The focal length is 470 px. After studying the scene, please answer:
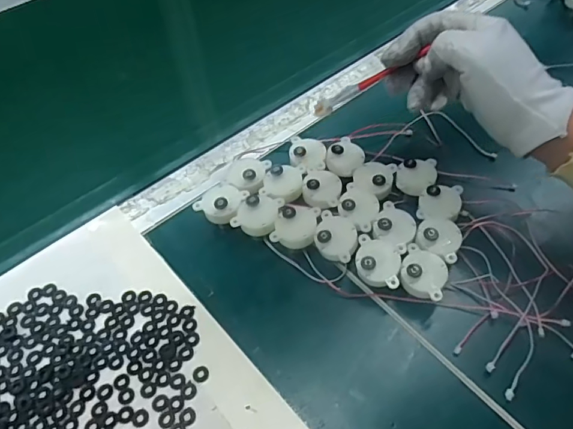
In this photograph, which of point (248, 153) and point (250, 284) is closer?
point (250, 284)

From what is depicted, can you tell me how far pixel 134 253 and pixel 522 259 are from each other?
0.986 ft

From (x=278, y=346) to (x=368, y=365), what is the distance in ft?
0.204

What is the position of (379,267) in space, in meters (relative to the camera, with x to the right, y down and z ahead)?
(0.066, 0.037, 0.337)

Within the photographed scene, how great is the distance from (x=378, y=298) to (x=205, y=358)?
0.427ft

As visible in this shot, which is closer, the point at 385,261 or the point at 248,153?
the point at 385,261

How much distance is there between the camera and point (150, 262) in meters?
0.378

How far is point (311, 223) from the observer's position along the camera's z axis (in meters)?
0.363

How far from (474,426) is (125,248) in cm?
28.2

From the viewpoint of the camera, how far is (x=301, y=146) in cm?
40.2

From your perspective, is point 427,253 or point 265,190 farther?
point 265,190

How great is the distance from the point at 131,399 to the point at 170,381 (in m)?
0.026

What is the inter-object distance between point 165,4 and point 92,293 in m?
0.631

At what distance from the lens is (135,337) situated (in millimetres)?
344

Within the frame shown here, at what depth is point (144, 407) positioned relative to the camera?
12.40 inches

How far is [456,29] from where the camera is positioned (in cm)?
32.0

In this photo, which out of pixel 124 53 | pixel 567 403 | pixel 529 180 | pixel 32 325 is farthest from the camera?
pixel 124 53

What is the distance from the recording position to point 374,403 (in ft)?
1.014

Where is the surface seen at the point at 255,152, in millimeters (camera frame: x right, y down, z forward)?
(-29, -59, 445)

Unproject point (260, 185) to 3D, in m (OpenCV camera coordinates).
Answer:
(-0.021, -0.024, 0.388)

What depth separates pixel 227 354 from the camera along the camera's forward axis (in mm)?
333

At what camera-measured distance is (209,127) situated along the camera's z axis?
3.412 feet

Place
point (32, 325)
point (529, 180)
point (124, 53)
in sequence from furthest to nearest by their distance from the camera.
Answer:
1. point (124, 53)
2. point (529, 180)
3. point (32, 325)
